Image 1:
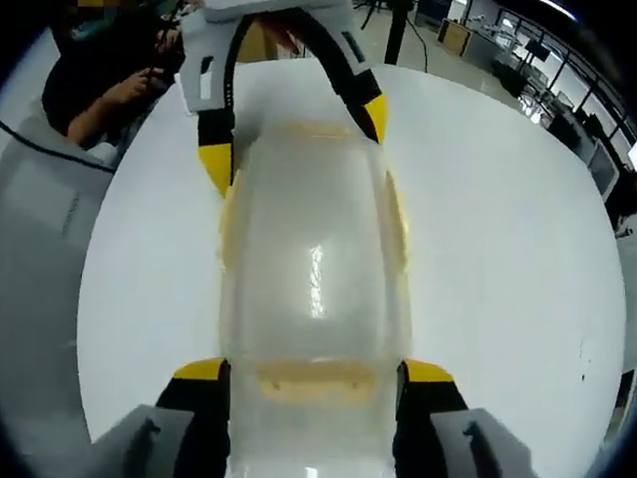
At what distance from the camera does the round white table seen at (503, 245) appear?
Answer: 0.150 m
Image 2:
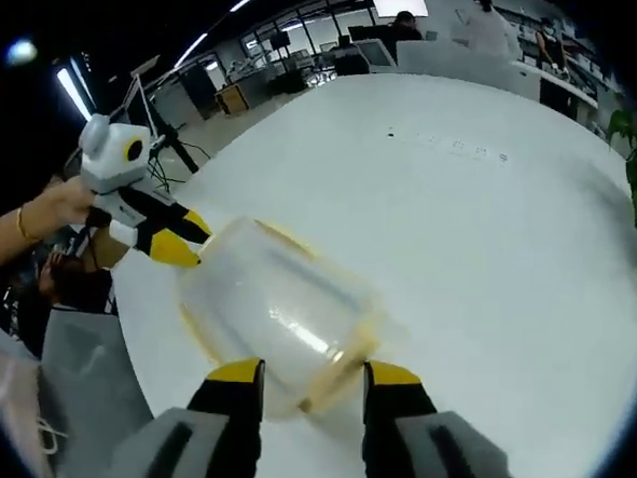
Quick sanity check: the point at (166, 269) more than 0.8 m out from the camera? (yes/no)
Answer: No
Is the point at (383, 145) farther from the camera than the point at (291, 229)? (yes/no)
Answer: Yes
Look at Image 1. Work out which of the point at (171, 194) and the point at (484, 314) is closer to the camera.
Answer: The point at (484, 314)
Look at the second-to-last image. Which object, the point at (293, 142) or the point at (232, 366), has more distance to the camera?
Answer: The point at (293, 142)
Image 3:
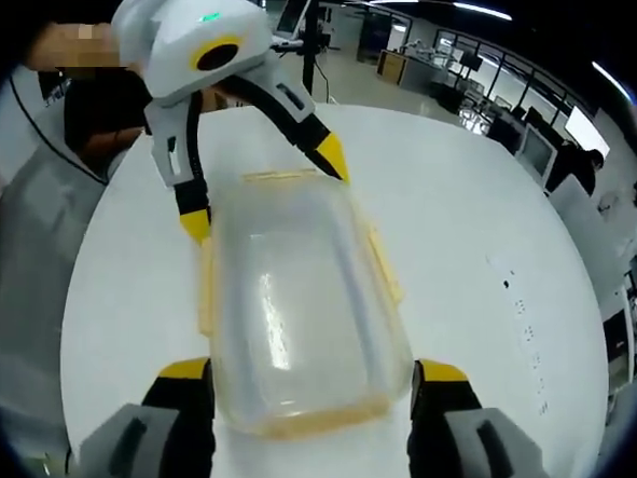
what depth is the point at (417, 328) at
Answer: 0.187 m
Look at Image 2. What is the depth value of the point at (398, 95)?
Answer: 0.510 m
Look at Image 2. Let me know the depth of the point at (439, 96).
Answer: 0.457 m
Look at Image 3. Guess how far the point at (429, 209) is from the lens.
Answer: 0.287 m
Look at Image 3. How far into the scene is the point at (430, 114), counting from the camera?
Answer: 2.525 m
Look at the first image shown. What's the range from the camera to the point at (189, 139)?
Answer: 0.186 m
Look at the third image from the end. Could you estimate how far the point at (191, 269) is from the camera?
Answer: 0.134 m
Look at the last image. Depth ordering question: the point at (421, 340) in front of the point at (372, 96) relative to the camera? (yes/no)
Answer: Yes
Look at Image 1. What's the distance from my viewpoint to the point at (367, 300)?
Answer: 0.130 m
